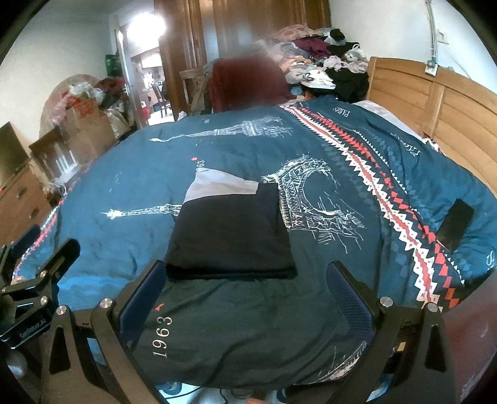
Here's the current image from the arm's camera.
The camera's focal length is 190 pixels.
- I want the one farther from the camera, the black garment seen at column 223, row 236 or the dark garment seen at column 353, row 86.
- The dark garment
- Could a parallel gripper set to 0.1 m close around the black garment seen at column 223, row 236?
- No
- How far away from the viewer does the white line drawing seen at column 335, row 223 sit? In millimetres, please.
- 406 mm
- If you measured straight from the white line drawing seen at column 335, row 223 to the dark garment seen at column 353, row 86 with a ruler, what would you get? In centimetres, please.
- 127.4 cm
